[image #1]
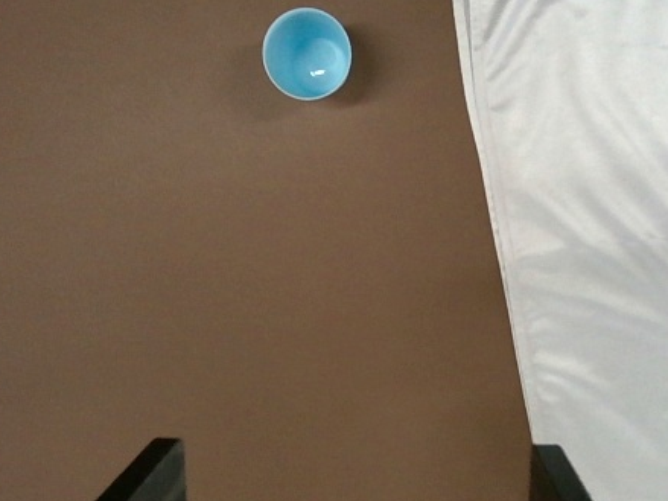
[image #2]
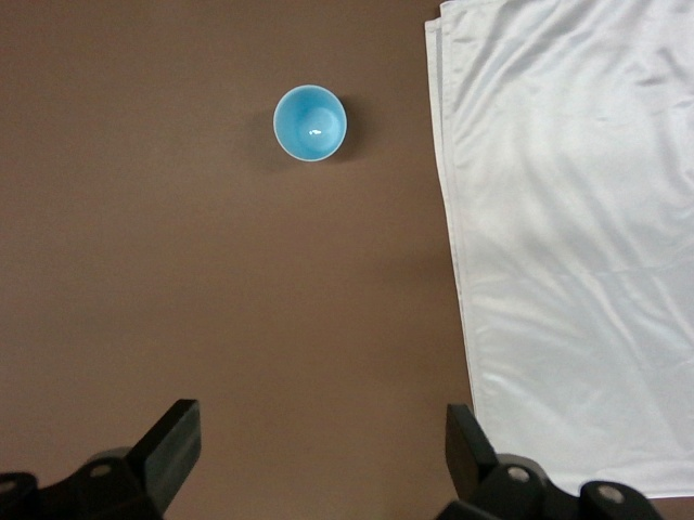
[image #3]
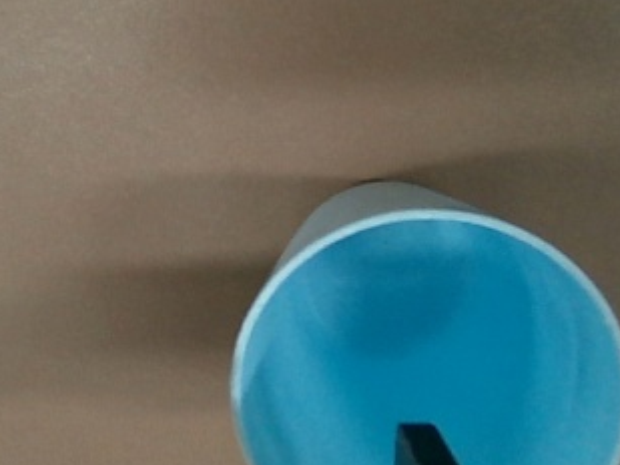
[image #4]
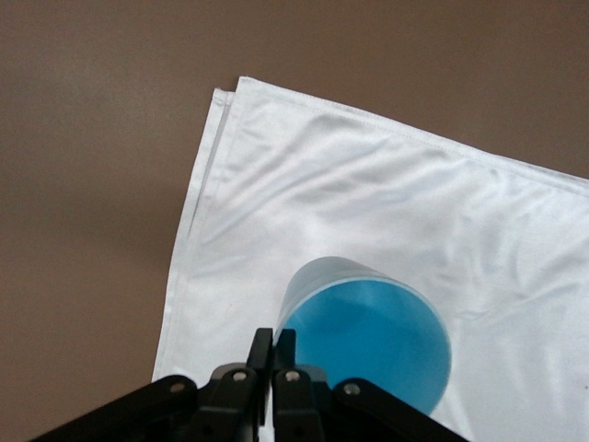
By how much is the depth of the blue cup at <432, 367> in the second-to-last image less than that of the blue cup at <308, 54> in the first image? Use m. 0.354
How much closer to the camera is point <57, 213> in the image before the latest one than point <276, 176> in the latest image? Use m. 0.077
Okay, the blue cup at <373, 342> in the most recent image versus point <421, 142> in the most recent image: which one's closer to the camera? blue cup at <373, 342> in the most recent image
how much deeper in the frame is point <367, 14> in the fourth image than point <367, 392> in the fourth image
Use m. 0.185
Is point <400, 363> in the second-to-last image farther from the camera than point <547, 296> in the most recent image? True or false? False.
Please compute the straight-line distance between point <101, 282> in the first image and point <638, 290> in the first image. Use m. 0.568
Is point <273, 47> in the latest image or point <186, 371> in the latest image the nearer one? point <273, 47> in the latest image
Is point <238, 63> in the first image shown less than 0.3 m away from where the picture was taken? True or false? False.
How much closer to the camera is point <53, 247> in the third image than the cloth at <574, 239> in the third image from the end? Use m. 0.293
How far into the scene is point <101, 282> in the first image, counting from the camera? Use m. 0.656
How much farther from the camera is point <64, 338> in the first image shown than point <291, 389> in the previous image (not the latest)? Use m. 0.468
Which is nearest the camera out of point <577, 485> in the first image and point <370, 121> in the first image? point <577, 485> in the first image
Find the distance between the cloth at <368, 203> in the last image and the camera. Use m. 0.322
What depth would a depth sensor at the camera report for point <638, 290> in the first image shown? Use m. 0.586
